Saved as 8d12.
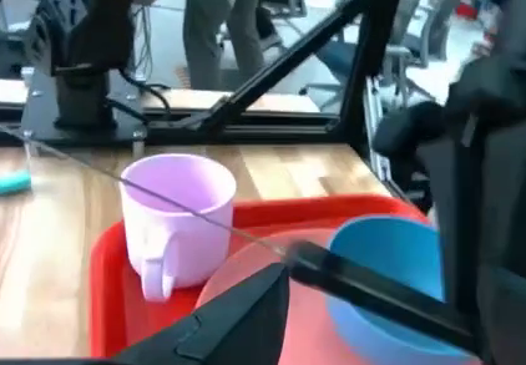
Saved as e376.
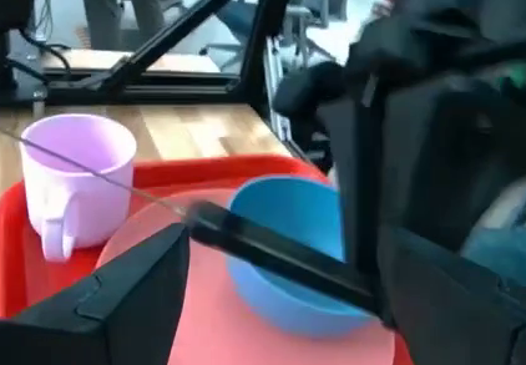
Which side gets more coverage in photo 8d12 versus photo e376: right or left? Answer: left
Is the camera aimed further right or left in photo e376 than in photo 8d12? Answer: right
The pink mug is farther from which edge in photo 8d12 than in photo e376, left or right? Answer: left
